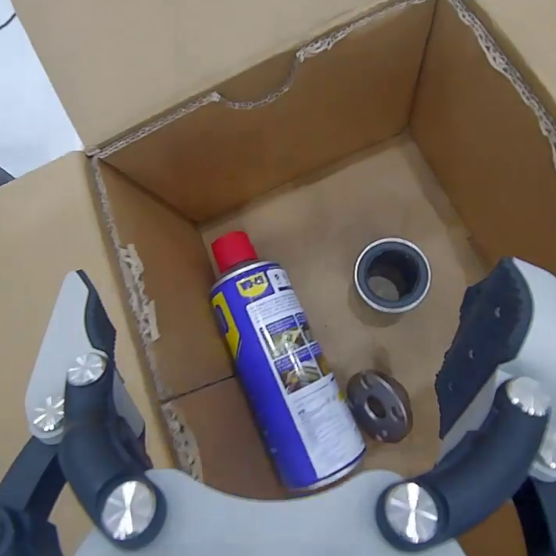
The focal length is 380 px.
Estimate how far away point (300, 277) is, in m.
0.330
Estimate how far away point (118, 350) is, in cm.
18.6
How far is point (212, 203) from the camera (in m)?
0.323
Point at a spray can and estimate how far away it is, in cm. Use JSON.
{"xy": [309, 430], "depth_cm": 24.6}
